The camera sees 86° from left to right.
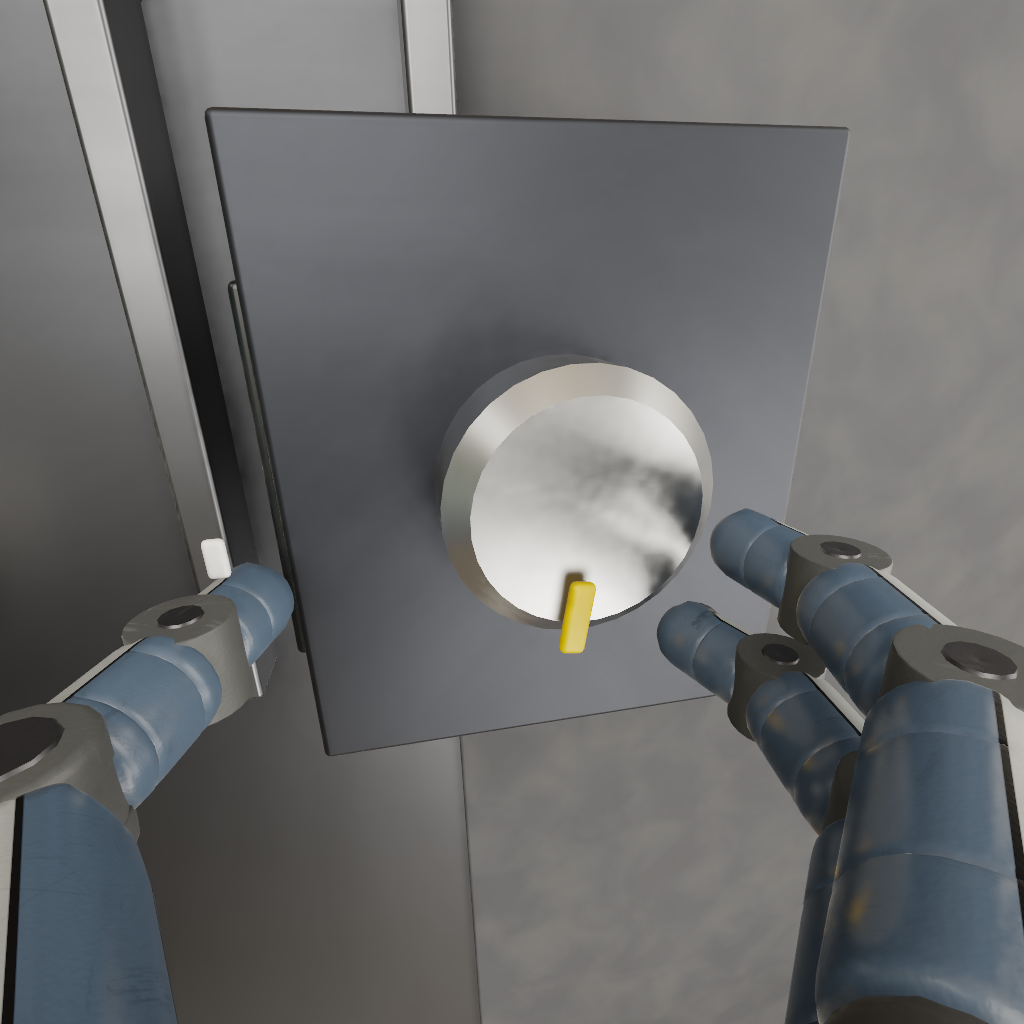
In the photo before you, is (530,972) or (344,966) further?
(530,972)

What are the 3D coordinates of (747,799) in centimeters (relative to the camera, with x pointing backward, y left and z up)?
(-37.7, -16.2, -19.7)

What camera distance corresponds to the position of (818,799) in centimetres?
8.4

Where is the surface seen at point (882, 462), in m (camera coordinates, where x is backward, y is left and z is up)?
(-0.299, -0.202, 0.027)

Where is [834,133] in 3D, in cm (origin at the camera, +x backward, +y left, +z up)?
(-12.6, -7.4, 8.7)

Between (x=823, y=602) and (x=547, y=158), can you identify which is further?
(x=547, y=158)

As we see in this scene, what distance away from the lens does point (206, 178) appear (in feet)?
0.67

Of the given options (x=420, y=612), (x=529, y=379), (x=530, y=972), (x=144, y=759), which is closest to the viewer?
(x=144, y=759)

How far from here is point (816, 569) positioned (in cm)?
9.5

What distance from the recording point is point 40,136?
7.52 inches

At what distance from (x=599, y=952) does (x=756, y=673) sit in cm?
42.4

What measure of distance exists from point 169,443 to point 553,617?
162 mm

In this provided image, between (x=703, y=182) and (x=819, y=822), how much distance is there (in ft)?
0.42

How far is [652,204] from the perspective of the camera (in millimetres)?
124

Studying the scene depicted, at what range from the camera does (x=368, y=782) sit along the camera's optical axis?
0.32 metres

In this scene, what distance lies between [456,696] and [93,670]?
0.09m

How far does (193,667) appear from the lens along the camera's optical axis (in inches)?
3.63

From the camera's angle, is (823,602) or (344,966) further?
(344,966)

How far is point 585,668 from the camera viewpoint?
0.547ft

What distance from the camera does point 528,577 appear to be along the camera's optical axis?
12.2 centimetres

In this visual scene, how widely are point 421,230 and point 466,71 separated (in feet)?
0.44

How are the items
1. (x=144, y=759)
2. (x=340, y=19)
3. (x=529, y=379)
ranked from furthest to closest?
1. (x=340, y=19)
2. (x=529, y=379)
3. (x=144, y=759)

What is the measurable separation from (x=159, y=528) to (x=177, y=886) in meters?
0.23
